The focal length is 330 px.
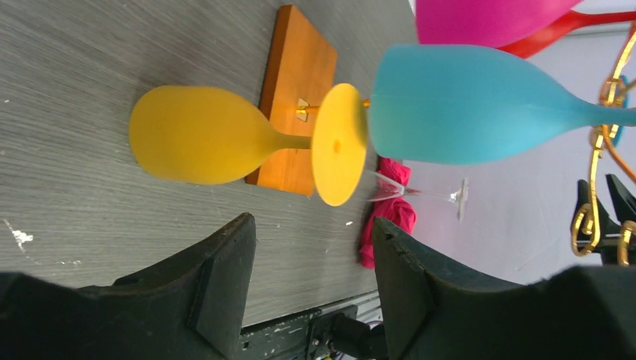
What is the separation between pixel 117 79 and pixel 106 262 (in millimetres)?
138

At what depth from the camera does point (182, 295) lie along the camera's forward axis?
0.229ft

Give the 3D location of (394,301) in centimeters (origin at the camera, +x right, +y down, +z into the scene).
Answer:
(2.5, 3.8, 10.4)

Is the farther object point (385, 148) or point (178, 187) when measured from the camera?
point (178, 187)

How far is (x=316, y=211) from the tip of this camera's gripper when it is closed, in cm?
36.9

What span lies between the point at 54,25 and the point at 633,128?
3.250ft

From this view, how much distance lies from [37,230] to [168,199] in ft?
0.309

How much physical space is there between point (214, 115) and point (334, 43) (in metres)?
0.333

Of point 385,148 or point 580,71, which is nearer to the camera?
point 385,148

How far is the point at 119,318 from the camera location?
1.94 inches

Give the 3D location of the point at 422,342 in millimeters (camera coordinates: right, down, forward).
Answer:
(25, 39, 77)

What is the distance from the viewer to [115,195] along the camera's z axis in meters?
0.246

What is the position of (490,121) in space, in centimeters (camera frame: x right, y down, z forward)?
(9.5, -3.3, 17.8)

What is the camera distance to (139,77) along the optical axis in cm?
25.0

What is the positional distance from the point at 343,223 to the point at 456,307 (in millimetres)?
548

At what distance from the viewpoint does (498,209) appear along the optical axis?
0.800 m

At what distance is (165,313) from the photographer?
0.203 feet

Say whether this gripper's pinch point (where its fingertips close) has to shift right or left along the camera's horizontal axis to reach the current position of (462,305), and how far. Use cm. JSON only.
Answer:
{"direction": "right", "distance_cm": 2.8}

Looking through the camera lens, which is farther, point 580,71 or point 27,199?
point 580,71

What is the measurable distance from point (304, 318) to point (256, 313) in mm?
127

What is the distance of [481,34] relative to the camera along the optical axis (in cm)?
23.4

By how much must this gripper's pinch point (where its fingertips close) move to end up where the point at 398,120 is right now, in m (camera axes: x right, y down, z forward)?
(0.052, -0.056, 0.049)

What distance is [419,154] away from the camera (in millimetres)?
208

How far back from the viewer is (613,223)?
42.6cm

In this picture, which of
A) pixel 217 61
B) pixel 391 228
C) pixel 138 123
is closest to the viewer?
pixel 391 228

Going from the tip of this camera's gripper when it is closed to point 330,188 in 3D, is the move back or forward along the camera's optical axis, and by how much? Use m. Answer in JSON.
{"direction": "forward", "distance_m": 0.043}

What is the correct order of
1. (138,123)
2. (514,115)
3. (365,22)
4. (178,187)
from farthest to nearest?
(365,22), (178,187), (138,123), (514,115)
